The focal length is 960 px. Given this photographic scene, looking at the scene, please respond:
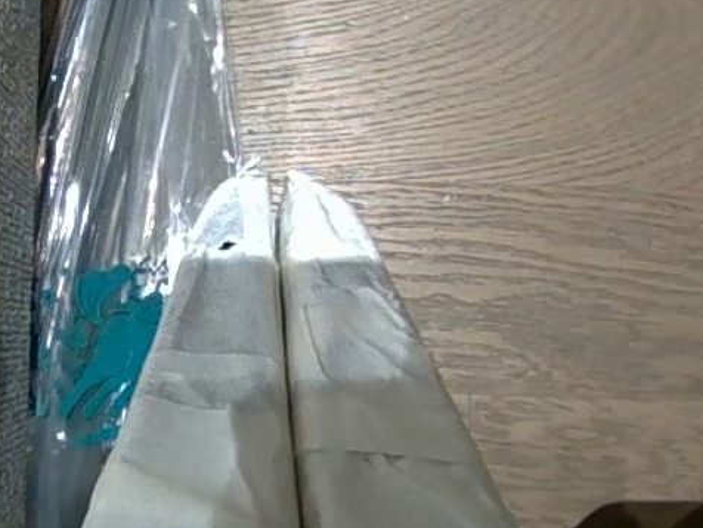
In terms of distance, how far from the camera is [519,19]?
0.626m

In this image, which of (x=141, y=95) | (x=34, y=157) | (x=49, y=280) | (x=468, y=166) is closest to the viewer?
(x=34, y=157)

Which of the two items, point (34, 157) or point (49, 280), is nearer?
point (34, 157)

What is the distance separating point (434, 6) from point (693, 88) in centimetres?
16.7

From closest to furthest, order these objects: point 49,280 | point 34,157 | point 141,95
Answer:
point 34,157, point 49,280, point 141,95

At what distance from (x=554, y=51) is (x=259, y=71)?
0.184 meters

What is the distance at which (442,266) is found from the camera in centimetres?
61.0

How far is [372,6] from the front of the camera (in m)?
0.615

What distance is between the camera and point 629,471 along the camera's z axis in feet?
2.033

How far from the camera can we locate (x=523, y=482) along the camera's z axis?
610mm

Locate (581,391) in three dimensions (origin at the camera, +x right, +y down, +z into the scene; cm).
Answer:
(13.6, 7.7, 61.8)

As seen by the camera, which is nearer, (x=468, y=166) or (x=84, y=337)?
(x=84, y=337)

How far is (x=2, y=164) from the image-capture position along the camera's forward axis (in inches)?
15.13

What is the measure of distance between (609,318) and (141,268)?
295mm

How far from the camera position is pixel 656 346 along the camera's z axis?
2.054 ft

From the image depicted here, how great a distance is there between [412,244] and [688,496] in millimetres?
224

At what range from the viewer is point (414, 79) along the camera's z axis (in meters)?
0.615

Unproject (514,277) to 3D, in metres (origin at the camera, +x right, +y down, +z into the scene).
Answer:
(0.097, 0.008, 0.616)

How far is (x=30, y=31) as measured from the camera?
44.0 centimetres

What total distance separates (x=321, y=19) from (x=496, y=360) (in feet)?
0.777

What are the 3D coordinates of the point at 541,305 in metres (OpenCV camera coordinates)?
(0.113, 0.025, 0.617)

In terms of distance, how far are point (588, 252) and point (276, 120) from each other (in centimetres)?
20.8

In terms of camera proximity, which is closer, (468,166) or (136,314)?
(136,314)
